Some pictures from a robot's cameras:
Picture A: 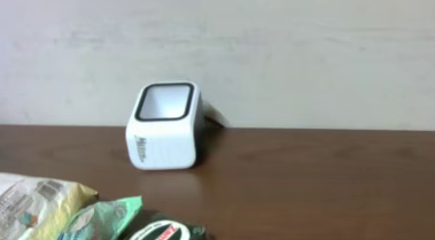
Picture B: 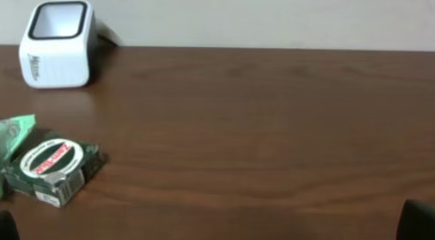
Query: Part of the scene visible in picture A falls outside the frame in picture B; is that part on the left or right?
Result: left
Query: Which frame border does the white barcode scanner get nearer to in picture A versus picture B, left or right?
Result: right
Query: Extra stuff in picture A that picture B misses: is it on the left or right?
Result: left
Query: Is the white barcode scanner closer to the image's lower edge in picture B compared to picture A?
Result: no
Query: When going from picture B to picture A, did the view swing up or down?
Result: up
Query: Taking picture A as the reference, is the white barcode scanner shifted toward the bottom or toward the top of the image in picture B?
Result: toward the top
